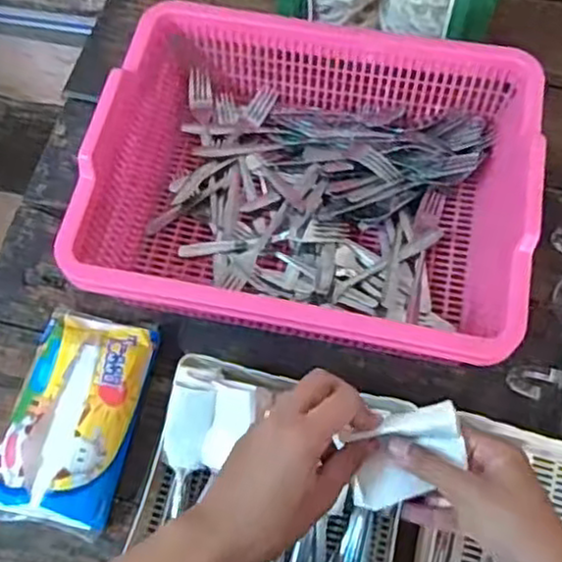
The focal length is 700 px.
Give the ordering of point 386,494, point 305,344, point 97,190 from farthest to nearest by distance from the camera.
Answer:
point 305,344 > point 97,190 > point 386,494

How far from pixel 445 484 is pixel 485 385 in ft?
0.808

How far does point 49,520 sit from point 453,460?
346 mm

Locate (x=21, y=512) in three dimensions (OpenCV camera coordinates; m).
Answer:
(-0.214, 0.191, 0.585)

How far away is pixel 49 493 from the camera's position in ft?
1.907

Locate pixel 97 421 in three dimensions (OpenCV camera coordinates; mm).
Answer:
(-155, 118, 597)

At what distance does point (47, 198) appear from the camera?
0.759m

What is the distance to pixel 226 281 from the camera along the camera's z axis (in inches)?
26.17

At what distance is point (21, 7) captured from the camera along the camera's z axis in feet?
5.014

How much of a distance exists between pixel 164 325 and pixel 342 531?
25.7 centimetres

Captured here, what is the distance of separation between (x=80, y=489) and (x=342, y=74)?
0.476m

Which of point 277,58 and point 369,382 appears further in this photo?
point 277,58

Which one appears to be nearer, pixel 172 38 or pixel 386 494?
pixel 386 494

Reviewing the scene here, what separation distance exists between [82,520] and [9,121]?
135.2 cm

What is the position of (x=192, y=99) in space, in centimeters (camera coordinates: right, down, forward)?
(-9.3, -19.2, 74.5)

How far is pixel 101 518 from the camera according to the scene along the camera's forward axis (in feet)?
1.953

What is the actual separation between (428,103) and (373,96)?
0.187 feet

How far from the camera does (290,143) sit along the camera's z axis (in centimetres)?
72.8

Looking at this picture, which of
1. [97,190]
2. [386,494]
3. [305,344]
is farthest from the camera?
[305,344]

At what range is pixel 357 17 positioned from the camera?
75.9cm

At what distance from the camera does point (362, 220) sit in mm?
685

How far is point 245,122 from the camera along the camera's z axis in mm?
742
